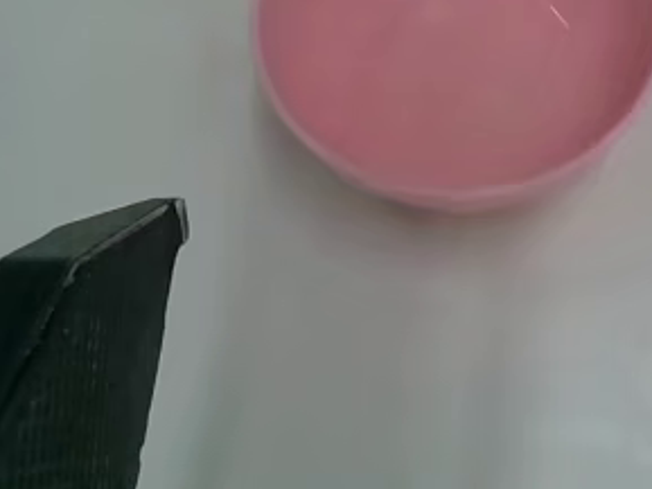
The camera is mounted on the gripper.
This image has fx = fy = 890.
Input: What is the direct line distance between the surface at [531, 388] and the surface at [332, 478]?
Output: Approximately 0.066 m.
Input: Farther one, the surface at [152, 109] or the surface at [332, 478]?
Output: It's the surface at [152, 109].
Input: Estimate the camera's range to the surface at [531, 388].
Output: It's roughly 0.275 m from the lens.
Input: How far is the surface at [260, 314] from where the picture was taken?
Output: Close to 0.295 m.
Input: Looking at this photo, what's the depth of the surface at [648, 219]?
Output: It's 0.286 m away.
Input: how far away is the surface at [377, 185] from the camera in this shot
Output: I'd say 0.275 m.
Input: Range to the surface at [238, 334]?
Output: 0.294 m.
Input: How far is the surface at [377, 185] from the surface at [648, 219]?
Output: It's about 0.092 m.
